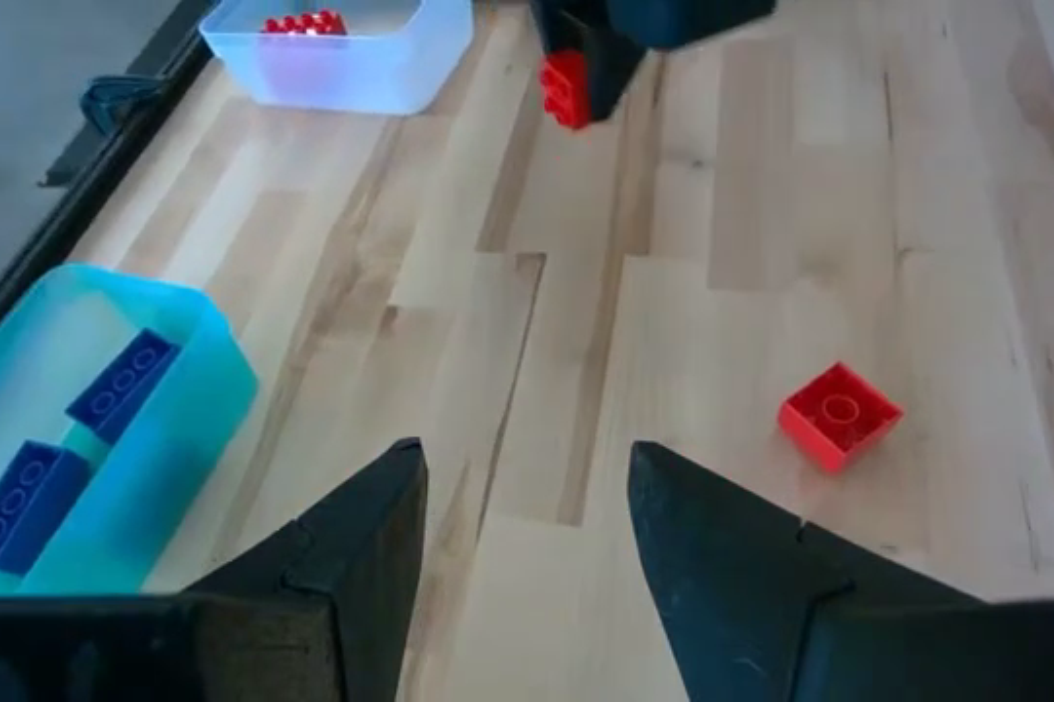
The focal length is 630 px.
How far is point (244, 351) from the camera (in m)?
0.374
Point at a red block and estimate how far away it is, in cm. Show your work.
Position in the image: (838, 416)
Endpoints: (803, 449), (868, 385)
Size in pixels = sqrt((868 - 803)^2 + (449 - 385)^2) = 91 px
Real size ≈ 3.7 cm
Depth = focal length * real size / size in pixels = 630 * 3.7 / 91 = 25.6 cm
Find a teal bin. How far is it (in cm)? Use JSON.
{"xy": [86, 309], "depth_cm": 36.5}
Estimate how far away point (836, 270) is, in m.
0.313
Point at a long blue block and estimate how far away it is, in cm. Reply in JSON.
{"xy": [43, 480], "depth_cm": 32.1}
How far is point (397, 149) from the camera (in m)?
0.444
